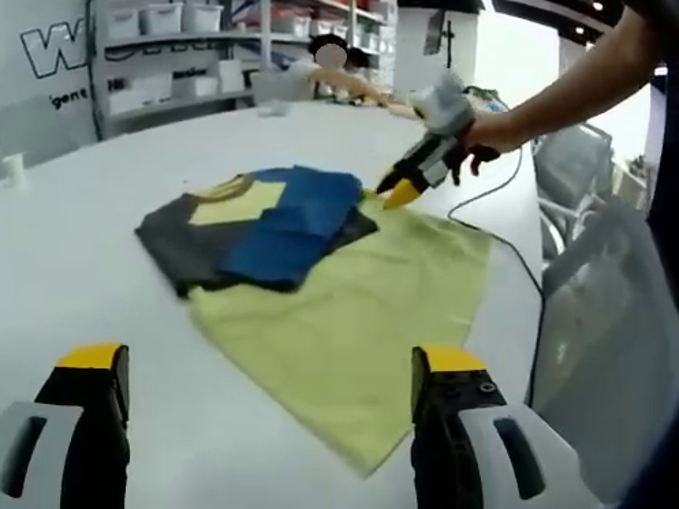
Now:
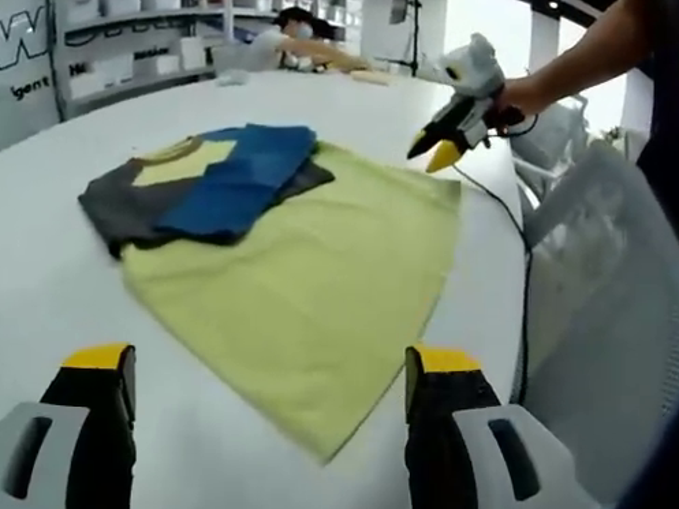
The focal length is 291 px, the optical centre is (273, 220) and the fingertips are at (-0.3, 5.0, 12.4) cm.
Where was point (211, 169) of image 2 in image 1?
[265, 214]
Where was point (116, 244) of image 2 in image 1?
[183, 285]
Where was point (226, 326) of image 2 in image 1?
[288, 365]
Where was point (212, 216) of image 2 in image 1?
[271, 262]
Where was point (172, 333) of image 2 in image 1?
[242, 371]
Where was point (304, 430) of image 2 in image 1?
[352, 450]
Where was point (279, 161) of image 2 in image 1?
[329, 210]
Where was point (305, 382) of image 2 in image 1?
[354, 413]
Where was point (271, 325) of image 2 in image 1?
[326, 365]
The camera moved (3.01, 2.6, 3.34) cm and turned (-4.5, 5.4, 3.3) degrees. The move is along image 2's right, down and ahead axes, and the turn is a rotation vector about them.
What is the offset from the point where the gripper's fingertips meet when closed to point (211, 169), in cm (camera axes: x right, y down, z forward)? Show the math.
Same point in image 1: (265, 214)
Lens distortion: too large to triangulate
Estimated depth ≈ 35.0 cm
Right of the camera ≈ -7.7 cm
Down from the camera ≈ -6.3 cm
From the fingertips = (right, down, depth) − fingertips = (-7.7, -6.3, 35.0) − (-0.3, 5.0, 12.4) = (-7.4, -11.3, 22.6) cm
Would closing now pinch that exact spot? no
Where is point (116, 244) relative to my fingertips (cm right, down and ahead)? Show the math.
Same point in image 1: (183, 285)
Lens distortion: too large to triangulate
Estimated depth ≈ 23.4 cm
Right of the camera ≈ -14.1 cm
Down from the camera ≈ 2.2 cm
From the fingertips = (right, down, depth) − fingertips = (-14.1, 2.2, 23.4) − (-0.3, 5.0, 12.4) = (-13.8, -2.8, 11.0) cm
Would closing now pinch that exact spot? no
